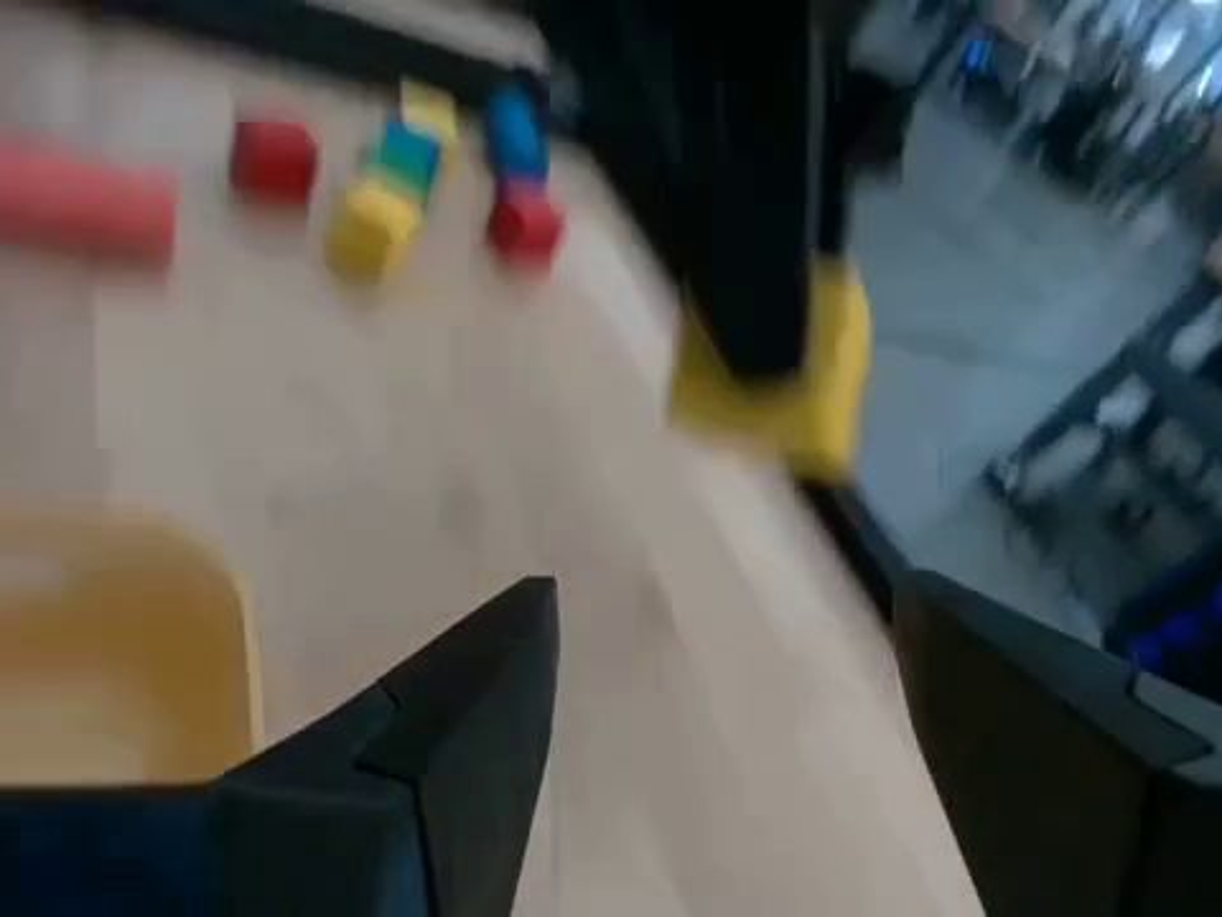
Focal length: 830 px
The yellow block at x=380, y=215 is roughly 3.1 centimeters across.
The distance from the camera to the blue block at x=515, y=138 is 48.9 centimeters.
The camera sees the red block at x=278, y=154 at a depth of 36.2 centimeters.
